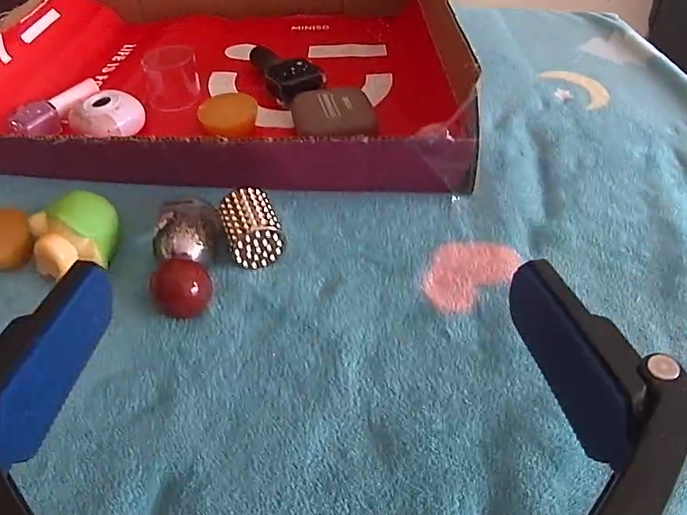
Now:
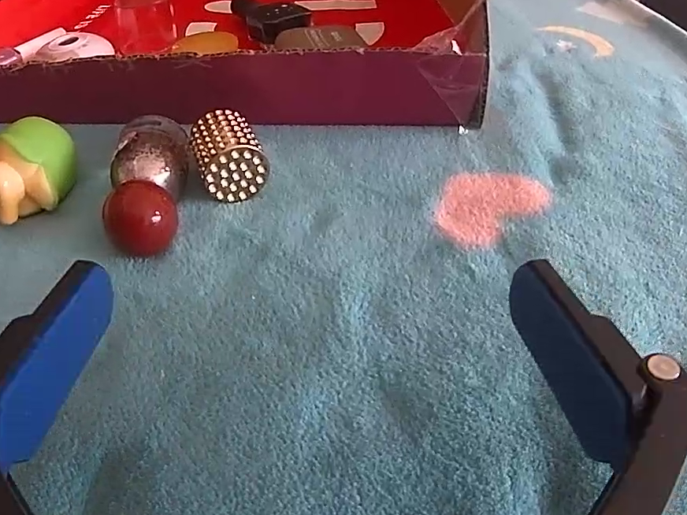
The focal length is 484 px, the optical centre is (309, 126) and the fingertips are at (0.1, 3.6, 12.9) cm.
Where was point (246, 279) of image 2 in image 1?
[268, 338]
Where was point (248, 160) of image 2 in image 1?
[269, 238]
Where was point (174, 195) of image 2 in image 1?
[208, 265]
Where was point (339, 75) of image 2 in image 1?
[348, 158]
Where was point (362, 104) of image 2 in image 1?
[367, 178]
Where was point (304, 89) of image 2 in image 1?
[317, 167]
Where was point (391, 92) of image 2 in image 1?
[392, 169]
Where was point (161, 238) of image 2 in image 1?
[199, 305]
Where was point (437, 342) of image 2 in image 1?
[415, 395]
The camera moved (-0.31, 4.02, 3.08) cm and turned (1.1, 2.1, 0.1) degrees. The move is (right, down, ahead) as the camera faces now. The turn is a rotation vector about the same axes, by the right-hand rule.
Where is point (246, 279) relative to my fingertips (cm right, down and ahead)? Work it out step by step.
Match in image 1: (268, 338)
Lens distortion: too large to triangulate
Depth: about 14.8 cm
Right of the camera: about -2.0 cm
Down from the camera: about 4.9 cm
From the fingertips = (right, down, depth) - fingertips = (-2.0, 4.9, 14.8) - (0.1, 3.6, 12.9) = (-2.1, 1.3, 1.9) cm
Between the fingers? maybe
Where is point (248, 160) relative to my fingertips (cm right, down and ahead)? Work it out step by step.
Match in image 1: (269, 238)
Lens distortion: small
Corrected for the turn = (269, 238) rotated by (-1.1, -2.1, -0.1) degrees = (251, 248)
Disparity in y = 248 - 160 = 88 px
Pixels from centre = 248 - 126 = 122 px
Depth = (focal length * move down - pixels from centre * move ahead) / disparity = (484 * 4.02 - 122 * 3.08) / 88 = (1945.68 - 375.76) / 88 = 1569.92 / 88 = 17.8 cm
Right of the camera = (x - centre x) * depth / focal length = (248 - 309) * 17.8 / 484 = -2.2 cm
Down from the camera = (y - centre y) * depth / focal length = (160 - 126) * 17.8 / 484 = 1.3 cm
From the fingertips = (right, down, depth) - fingertips = (-2.2, 1.3, 17.8) - (0.1, 3.6, 12.9) = (-2.3, -2.3, 4.9) cm
Between the fingers? no
